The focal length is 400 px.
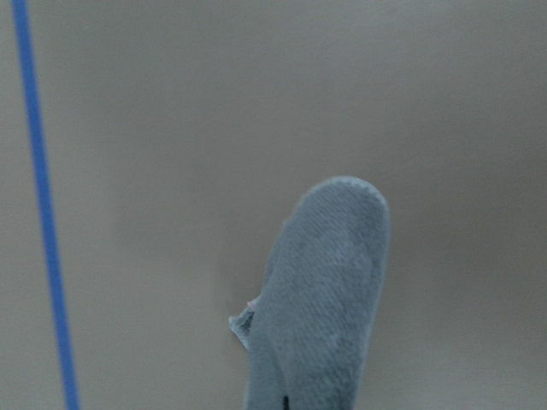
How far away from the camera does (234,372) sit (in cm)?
24.7

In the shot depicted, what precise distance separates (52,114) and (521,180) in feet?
0.928

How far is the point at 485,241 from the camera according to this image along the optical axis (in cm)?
22.1

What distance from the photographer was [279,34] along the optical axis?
22.9cm

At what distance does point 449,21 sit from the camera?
8.47 inches

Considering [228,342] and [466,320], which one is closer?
[466,320]

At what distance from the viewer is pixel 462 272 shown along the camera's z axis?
0.224 m

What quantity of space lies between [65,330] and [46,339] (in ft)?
0.053

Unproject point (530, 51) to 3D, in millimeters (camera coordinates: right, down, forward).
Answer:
(137, -82, 211)

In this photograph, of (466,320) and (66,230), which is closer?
(466,320)

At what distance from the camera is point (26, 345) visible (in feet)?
0.873

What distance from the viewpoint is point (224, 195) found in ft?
0.787

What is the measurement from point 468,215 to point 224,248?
0.142 meters

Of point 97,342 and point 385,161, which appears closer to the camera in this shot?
point 385,161

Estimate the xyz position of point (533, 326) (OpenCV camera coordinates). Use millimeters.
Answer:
(145, 69, 220)

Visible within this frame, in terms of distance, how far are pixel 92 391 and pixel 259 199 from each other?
17.1 cm

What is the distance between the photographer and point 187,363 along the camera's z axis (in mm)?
251

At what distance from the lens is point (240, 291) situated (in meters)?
0.242

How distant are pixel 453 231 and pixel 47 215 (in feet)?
0.824

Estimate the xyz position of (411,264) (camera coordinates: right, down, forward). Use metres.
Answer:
(0.079, 0.035, 0.227)
